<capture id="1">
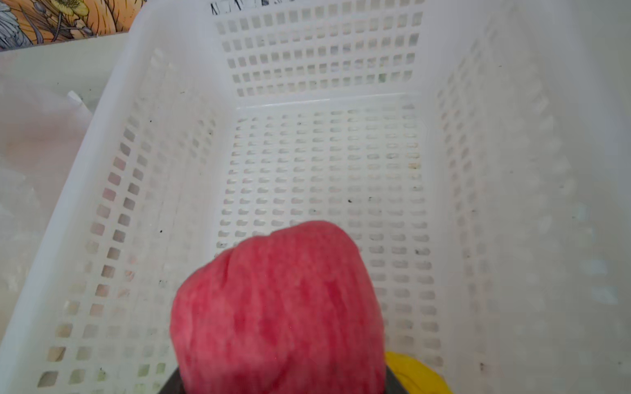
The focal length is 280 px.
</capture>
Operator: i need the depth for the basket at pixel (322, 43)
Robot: roughly 23.7 centimetres
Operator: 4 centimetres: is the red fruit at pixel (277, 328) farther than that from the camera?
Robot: yes
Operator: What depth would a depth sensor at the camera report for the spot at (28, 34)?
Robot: roughly 42.2 centimetres
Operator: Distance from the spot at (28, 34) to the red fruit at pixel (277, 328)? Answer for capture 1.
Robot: roughly 66.6 centimetres
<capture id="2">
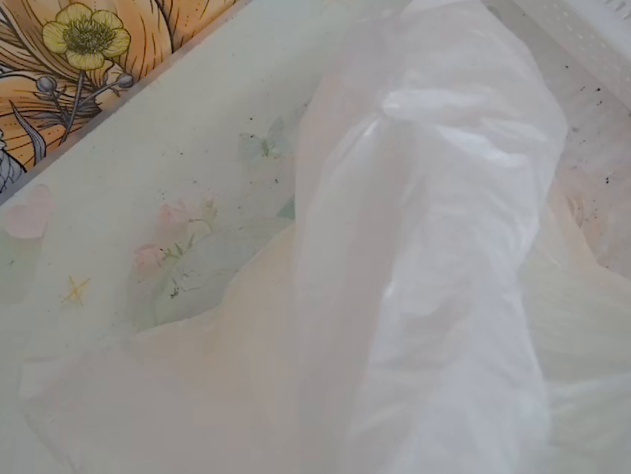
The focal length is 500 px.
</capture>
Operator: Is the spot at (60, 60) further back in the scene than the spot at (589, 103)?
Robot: yes
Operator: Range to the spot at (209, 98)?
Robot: roughly 47.6 centimetres
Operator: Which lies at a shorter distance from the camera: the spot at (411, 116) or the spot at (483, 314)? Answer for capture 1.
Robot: the spot at (483, 314)
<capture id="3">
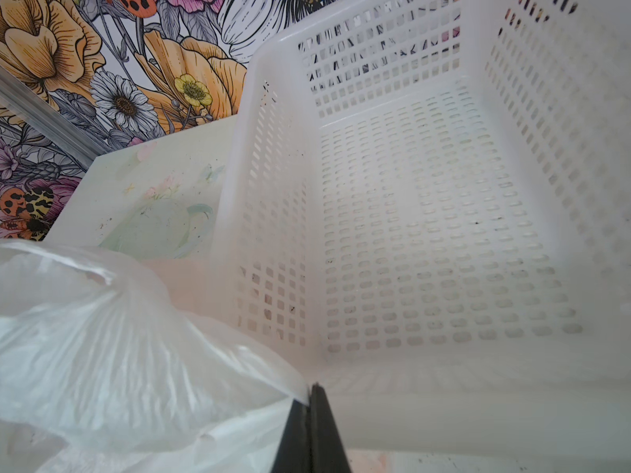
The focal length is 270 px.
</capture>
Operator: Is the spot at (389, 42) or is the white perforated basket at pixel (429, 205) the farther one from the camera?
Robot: the spot at (389, 42)
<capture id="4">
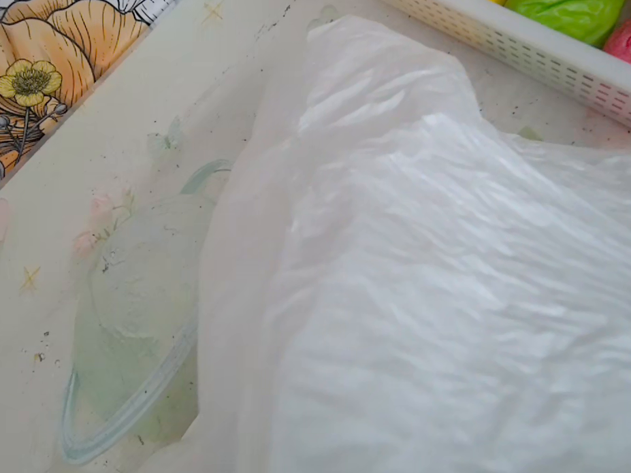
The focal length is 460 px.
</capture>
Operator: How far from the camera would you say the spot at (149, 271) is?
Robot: roughly 43.0 centimetres
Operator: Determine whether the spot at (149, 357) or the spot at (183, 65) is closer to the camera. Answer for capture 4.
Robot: the spot at (149, 357)
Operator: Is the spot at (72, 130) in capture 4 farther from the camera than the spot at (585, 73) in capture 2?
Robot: yes
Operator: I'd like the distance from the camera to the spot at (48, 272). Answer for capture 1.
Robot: roughly 12.9 centimetres
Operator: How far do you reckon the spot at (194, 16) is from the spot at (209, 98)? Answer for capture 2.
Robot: roughly 9.3 centimetres
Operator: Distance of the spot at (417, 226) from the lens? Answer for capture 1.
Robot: roughly 21.4 centimetres
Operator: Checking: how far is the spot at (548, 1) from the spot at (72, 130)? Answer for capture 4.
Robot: roughly 48.2 centimetres
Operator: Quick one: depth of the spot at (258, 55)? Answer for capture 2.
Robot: roughly 47.1 centimetres
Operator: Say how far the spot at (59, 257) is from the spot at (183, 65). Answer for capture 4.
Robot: roughly 23.0 centimetres
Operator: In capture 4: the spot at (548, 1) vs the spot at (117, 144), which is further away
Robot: the spot at (117, 144)
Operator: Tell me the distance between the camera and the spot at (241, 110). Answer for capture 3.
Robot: roughly 25.3 centimetres
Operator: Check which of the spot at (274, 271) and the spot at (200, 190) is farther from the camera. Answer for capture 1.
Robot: the spot at (200, 190)
